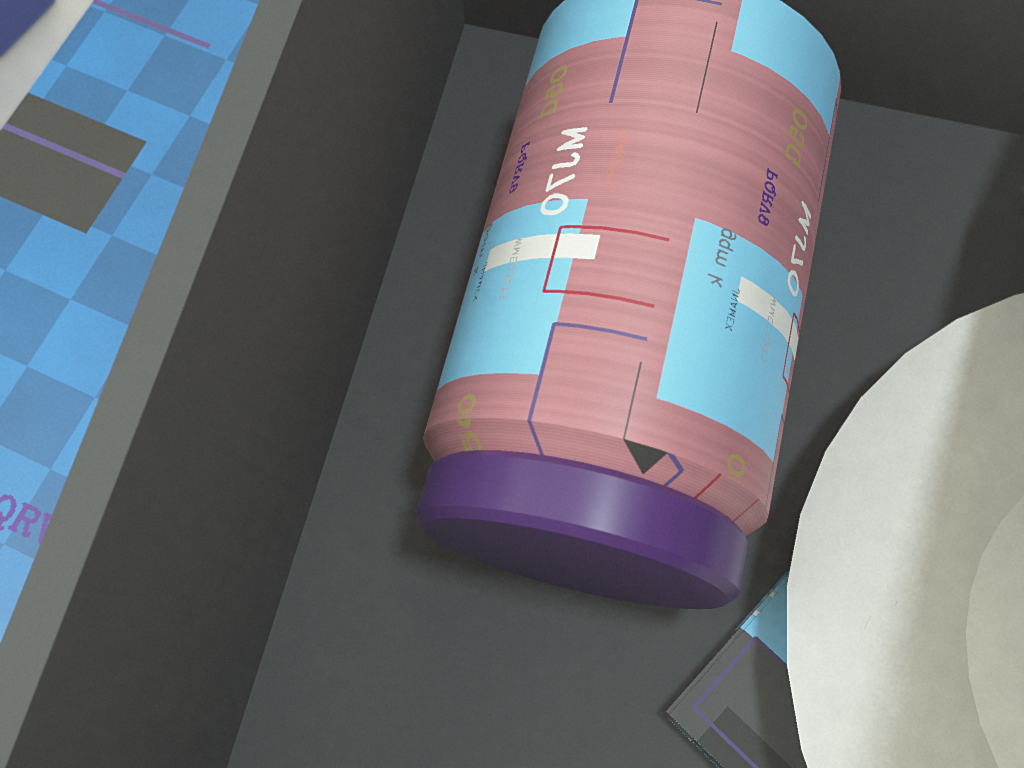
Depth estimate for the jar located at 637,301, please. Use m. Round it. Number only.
0.21

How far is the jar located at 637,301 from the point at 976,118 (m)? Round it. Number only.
0.17

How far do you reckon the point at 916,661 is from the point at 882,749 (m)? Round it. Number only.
0.02

